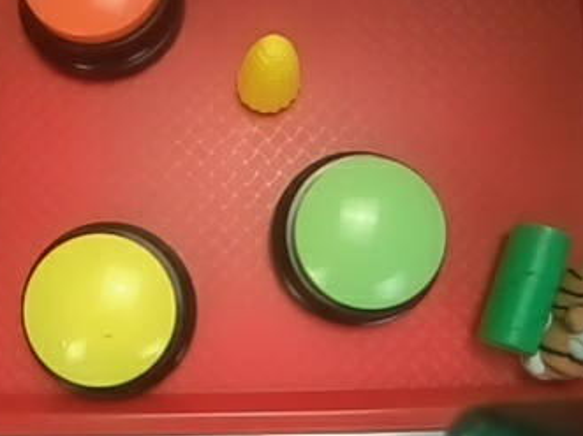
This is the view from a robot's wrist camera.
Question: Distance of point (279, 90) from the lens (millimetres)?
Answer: 284 millimetres

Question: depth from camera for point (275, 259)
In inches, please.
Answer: 11.1 inches

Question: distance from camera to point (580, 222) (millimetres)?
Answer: 313 millimetres

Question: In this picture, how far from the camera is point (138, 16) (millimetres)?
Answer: 273 millimetres

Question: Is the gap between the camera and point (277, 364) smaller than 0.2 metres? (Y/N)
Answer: N

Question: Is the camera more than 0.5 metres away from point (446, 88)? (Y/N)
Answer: N

